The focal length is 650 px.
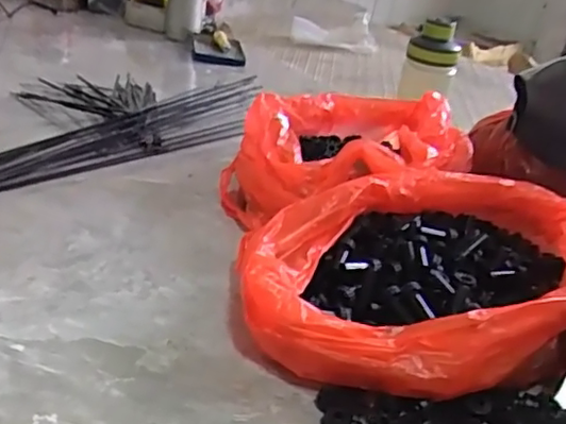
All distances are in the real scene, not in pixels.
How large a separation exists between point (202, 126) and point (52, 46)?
62.8 cm

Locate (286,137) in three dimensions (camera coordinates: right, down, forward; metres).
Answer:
(0.004, -0.082, 0.714)

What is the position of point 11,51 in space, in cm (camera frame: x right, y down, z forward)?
(-50.7, -29.9, 122.2)

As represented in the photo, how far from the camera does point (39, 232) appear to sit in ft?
2.049

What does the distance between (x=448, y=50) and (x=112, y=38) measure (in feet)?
2.671

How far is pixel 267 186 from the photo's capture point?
664 mm

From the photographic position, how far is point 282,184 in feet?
2.152

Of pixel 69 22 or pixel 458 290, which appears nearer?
pixel 458 290

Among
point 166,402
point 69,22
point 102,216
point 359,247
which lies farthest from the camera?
point 69,22

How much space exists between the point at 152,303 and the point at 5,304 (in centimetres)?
11.5

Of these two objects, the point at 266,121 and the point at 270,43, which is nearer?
the point at 266,121

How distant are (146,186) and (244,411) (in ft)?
1.228

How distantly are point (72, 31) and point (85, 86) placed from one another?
19.81 inches

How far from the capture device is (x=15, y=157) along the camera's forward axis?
0.709 metres

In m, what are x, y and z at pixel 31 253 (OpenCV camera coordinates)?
(-0.227, 0.038, 0.590)

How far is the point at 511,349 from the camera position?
0.462m

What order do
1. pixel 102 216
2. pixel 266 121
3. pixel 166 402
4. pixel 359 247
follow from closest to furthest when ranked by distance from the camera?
1. pixel 166 402
2. pixel 359 247
3. pixel 102 216
4. pixel 266 121

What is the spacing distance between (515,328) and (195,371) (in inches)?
9.22

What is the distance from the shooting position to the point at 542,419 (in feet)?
1.522

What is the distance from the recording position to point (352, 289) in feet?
1.729

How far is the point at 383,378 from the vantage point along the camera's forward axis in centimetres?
45.4

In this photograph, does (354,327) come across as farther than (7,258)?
No

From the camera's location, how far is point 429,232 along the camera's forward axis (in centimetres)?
58.6
